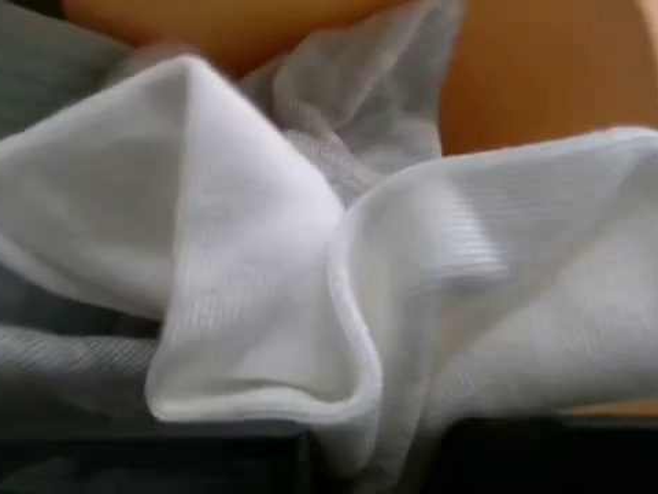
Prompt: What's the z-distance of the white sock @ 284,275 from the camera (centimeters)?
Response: ~7.1 cm.

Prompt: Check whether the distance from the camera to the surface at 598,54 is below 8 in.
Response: Yes.

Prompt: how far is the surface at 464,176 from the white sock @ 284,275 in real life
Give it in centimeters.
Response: ~3.1 cm.

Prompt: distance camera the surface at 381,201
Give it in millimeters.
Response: ~70 mm.

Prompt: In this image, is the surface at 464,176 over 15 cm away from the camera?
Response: No.

